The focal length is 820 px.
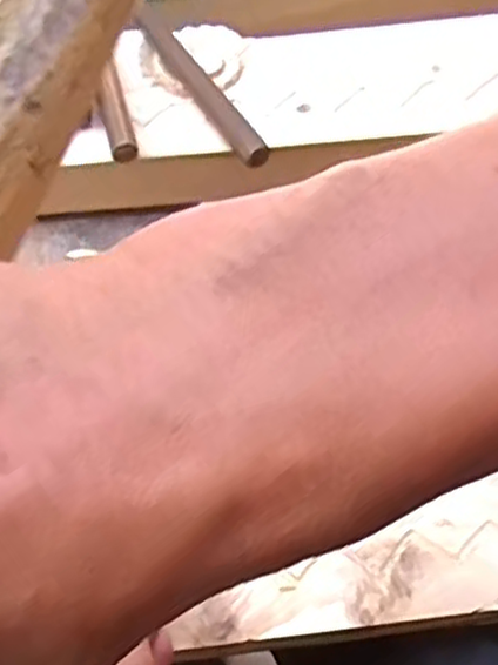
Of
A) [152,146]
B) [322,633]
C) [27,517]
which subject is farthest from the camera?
[152,146]

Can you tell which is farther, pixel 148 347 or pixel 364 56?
pixel 364 56

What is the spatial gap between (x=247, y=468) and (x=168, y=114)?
1.579 feet

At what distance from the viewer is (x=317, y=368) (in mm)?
126

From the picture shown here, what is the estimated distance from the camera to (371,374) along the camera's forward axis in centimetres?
12.7

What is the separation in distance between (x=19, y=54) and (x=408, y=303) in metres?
0.10

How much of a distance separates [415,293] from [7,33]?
10.3 cm

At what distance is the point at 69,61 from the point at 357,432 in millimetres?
105

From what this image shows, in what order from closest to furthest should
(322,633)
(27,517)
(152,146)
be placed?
(27,517)
(322,633)
(152,146)

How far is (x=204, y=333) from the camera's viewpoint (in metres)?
0.13

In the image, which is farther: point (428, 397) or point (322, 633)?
point (322, 633)

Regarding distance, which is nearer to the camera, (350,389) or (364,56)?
(350,389)

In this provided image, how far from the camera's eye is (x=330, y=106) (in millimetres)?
585

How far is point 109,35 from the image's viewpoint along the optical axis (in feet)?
0.62

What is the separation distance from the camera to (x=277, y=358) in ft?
0.41

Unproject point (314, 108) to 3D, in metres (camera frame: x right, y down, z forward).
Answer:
(0.043, -0.147, 0.586)

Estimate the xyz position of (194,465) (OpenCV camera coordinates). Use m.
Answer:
(-0.008, 0.020, 0.120)

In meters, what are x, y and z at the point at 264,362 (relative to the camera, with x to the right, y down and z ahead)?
(0.002, 0.005, 0.125)

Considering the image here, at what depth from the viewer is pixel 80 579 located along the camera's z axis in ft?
0.39

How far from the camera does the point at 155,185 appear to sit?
56.1cm

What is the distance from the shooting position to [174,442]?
121mm

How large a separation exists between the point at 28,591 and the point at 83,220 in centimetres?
48.7

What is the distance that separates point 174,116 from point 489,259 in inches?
18.18
